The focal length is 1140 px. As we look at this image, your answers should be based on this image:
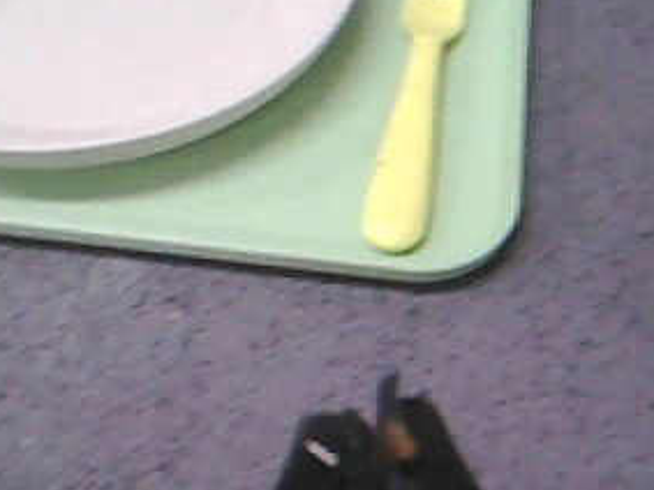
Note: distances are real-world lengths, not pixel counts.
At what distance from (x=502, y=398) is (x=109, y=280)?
13.3 centimetres

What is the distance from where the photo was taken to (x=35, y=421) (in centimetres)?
34.3

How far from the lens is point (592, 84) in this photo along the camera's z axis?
0.442m

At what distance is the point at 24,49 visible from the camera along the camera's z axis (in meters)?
0.442

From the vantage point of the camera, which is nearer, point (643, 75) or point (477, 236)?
point (477, 236)

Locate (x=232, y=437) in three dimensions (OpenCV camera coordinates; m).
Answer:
(-0.028, 0.057, 0.341)

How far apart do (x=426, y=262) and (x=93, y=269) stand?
0.361 ft

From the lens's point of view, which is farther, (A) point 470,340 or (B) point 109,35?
(B) point 109,35

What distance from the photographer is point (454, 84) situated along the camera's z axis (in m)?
0.437

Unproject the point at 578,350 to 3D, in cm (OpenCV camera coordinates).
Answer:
(8.0, 3.3, 36.4)

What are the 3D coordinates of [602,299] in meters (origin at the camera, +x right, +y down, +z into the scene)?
(0.091, 0.018, 0.377)

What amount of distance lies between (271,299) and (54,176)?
9.3 centimetres

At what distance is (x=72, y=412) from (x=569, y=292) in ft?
0.536

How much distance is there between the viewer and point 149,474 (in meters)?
0.333

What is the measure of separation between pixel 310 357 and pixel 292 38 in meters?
0.148

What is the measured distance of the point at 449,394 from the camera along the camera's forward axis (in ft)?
1.157

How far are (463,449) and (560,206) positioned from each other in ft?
0.345

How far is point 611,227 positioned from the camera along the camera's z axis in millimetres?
396

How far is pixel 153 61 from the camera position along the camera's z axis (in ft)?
1.445

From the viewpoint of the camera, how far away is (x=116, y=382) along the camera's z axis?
35.3 centimetres
